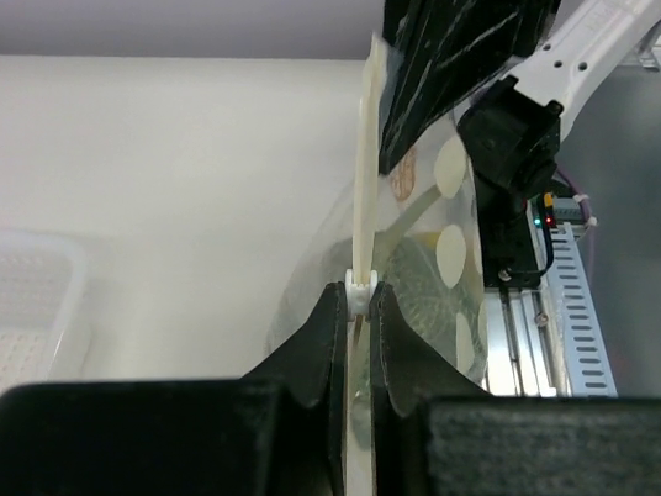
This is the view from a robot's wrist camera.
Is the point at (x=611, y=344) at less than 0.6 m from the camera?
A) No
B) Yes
B)
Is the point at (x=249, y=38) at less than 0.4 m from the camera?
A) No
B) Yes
A)
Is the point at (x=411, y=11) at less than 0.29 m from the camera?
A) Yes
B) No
A)
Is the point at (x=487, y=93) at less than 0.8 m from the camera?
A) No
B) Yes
B)
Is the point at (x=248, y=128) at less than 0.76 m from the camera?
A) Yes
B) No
A)
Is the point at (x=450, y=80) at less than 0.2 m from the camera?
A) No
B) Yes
B)
